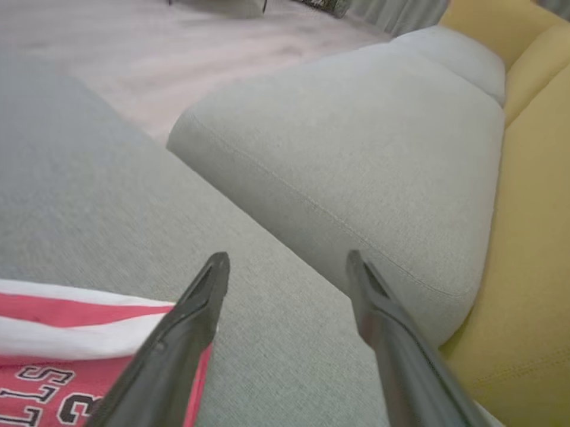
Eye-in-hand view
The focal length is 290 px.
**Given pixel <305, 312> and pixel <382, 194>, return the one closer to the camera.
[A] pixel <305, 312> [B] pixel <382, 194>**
[A]

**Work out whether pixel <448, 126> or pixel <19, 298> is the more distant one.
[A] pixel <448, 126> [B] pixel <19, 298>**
[A]

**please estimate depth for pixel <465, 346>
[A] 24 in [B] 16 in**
[B]

